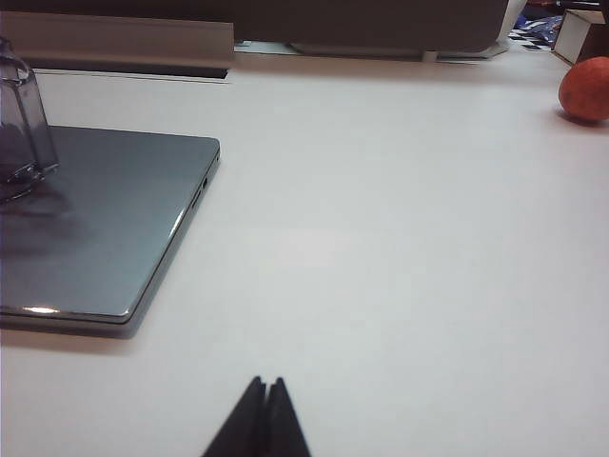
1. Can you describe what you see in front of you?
I'm looking at a mostly empty white tabletop. On the left is a flat, dark grey device that looks like a closed laptop, with a clear glass container on it, and a round reddish-orange object sits at the far right. Along the back are the lower parts of some dark equipment, and a dark pointed tip pokes in at the bottom.
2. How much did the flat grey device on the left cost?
I can't tell its price from a photo.
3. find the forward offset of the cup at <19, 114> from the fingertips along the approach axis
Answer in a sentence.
Ignoring sideways offset, the cup at <19, 114> is ahead of the fingertips along the gripper's axis by 20.9 cm.
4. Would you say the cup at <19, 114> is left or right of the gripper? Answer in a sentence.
To bring the tool in line with the cup at <19, 114>, nudge it left.
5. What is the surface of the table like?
It looks plain, smooth and white, with no obvious pattern.
